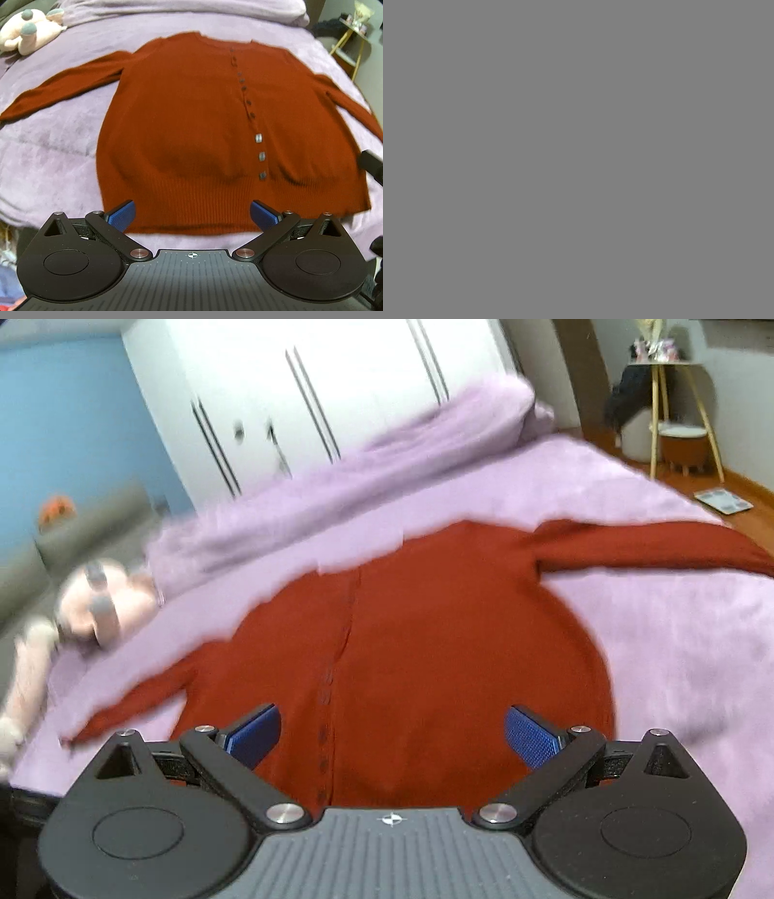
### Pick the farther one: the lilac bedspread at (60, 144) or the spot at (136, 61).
The spot at (136, 61)

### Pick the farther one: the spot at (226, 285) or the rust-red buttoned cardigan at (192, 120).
The rust-red buttoned cardigan at (192, 120)

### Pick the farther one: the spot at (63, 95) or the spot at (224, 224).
The spot at (63, 95)

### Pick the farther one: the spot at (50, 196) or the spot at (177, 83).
The spot at (177, 83)

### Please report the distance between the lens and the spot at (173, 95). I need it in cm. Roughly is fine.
Roughly 29 centimeters

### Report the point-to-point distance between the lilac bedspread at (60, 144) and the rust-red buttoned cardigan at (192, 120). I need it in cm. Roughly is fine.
Roughly 24 centimeters

